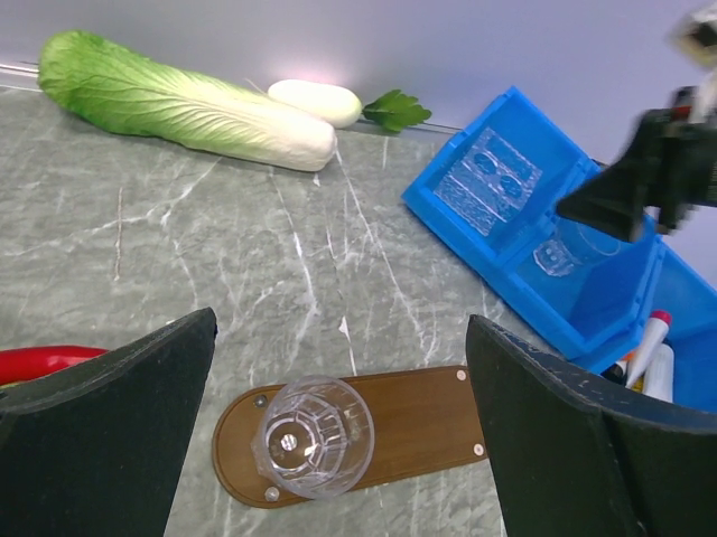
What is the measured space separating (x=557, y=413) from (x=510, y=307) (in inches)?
21.41

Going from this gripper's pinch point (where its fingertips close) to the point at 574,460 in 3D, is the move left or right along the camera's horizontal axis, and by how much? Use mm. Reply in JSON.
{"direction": "right", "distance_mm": 43}

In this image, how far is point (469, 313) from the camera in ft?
1.849

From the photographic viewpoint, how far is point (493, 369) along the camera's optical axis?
118 millimetres

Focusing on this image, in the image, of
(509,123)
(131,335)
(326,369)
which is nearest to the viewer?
(131,335)

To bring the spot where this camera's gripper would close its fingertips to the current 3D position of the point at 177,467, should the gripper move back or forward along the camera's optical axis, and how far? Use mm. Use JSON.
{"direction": "back", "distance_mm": 29}

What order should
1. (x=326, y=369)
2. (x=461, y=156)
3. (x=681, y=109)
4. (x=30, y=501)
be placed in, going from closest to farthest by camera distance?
(x=30, y=501) → (x=681, y=109) → (x=326, y=369) → (x=461, y=156)

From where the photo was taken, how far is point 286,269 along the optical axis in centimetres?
48.8

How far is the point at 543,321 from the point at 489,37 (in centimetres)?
37.5

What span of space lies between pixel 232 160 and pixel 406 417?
1.154 feet

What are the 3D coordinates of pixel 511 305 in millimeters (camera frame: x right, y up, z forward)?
(202, -45, 573)

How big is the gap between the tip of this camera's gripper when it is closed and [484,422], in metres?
0.055

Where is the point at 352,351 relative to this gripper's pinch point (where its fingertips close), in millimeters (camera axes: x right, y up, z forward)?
(1, -70, 328)

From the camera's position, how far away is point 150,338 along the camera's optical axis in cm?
11.5

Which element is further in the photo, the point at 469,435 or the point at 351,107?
the point at 351,107

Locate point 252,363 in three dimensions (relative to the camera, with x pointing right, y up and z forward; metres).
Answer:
(-0.102, -0.090, 0.430)

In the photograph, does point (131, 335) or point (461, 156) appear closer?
point (131, 335)

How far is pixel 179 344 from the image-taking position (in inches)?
4.74

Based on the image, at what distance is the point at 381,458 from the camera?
0.411m

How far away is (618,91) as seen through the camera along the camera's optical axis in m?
0.698

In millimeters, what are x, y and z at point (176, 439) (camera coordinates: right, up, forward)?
(-49, -46, 119)

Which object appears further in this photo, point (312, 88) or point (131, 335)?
point (312, 88)

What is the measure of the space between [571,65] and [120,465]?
73.7 cm

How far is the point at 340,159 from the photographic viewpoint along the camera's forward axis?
23.25 inches

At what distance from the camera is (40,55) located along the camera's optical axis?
16.04 inches

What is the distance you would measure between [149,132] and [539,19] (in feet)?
1.623

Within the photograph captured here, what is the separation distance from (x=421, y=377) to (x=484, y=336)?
35.2 cm
